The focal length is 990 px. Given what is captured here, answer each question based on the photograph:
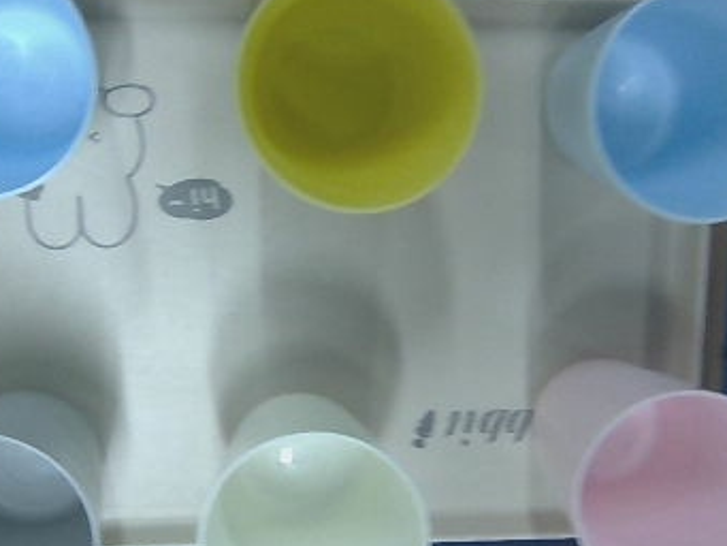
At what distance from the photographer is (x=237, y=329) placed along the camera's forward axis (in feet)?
1.160

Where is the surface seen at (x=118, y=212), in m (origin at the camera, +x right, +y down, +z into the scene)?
(-0.086, -0.021, 0.343)

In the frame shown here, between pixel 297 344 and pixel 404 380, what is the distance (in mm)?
42

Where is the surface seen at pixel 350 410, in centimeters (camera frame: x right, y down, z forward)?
(-0.5, 5.1, 36.2)

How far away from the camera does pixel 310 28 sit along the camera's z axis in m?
0.332

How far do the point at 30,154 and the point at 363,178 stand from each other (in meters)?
0.111

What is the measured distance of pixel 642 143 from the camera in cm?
35.5

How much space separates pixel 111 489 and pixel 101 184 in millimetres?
111

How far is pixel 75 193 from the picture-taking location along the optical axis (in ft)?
1.118

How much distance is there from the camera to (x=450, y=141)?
0.994 ft

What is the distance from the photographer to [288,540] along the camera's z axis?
0.344 meters

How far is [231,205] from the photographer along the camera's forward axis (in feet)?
1.140

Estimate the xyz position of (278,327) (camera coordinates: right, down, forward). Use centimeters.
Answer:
(-3.1, 2.0, 35.5)

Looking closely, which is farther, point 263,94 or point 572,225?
point 572,225

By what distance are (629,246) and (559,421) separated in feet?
0.235

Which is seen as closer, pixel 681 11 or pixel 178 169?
pixel 681 11

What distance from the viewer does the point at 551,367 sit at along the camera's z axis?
36.9cm

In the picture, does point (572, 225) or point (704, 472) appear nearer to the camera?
point (704, 472)

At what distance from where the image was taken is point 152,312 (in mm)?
349

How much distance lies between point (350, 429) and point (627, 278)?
12.0 centimetres

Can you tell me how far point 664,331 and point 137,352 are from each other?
0.194 meters
